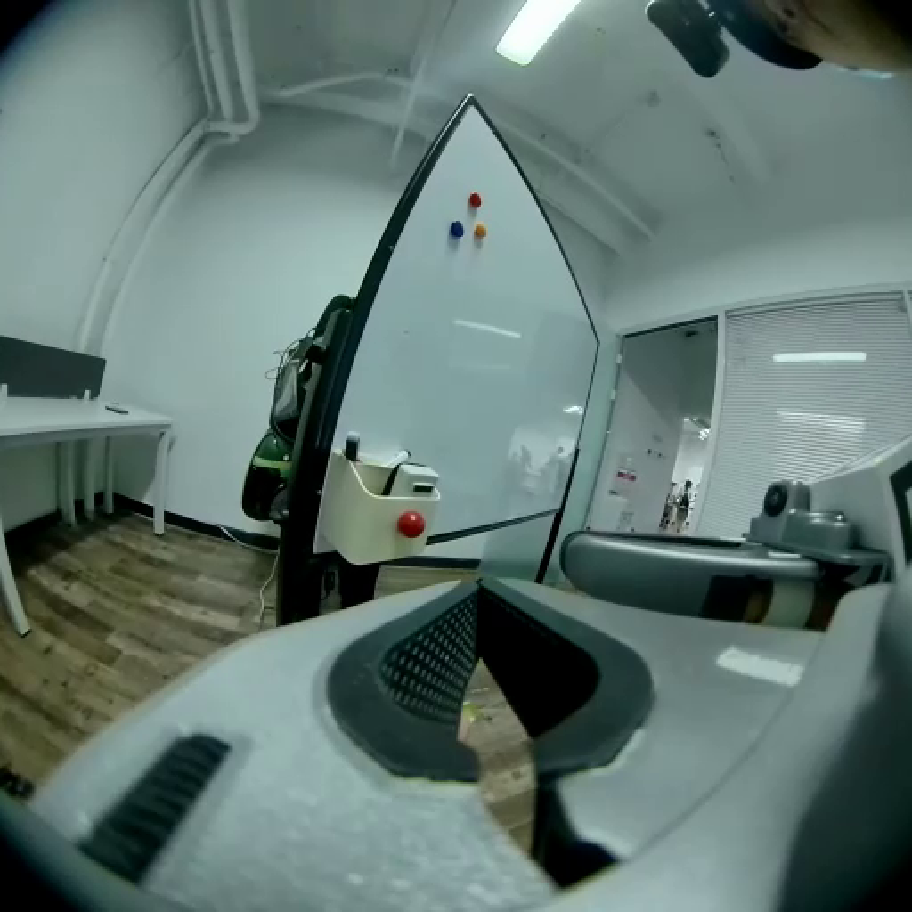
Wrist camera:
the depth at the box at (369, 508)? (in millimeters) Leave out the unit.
264
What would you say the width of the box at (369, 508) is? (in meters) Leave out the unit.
0.143
